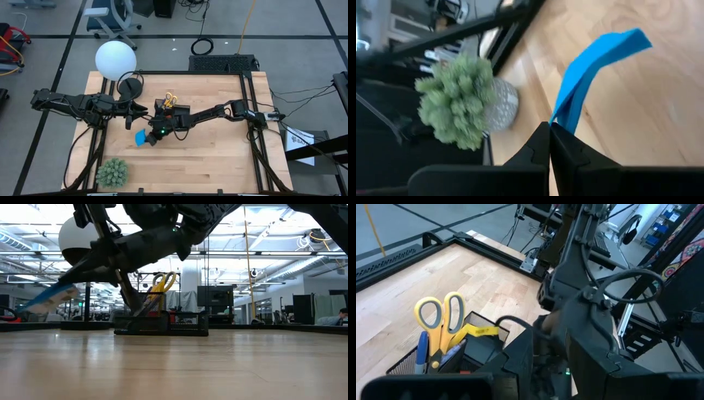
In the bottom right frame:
Compute the distance from the fingertips to the bluish-purple pen seen at 421,352.
a. 9.0 in b. 4.3 in
a
